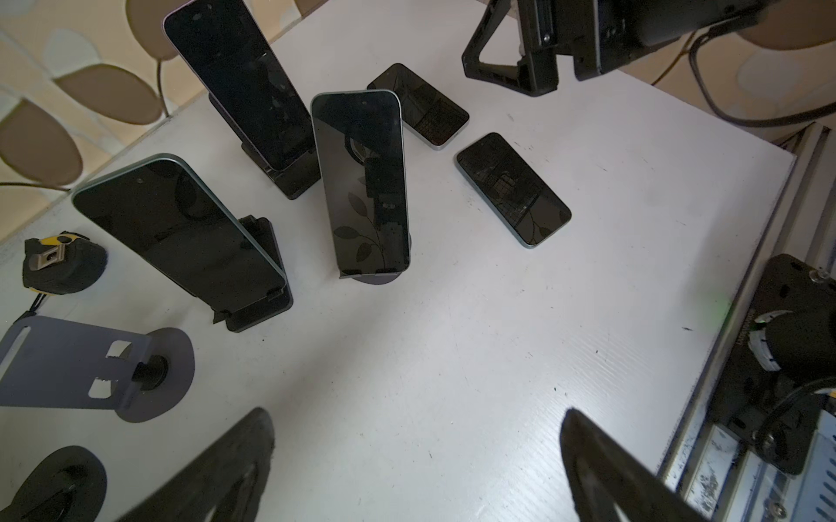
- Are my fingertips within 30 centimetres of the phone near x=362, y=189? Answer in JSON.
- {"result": true}
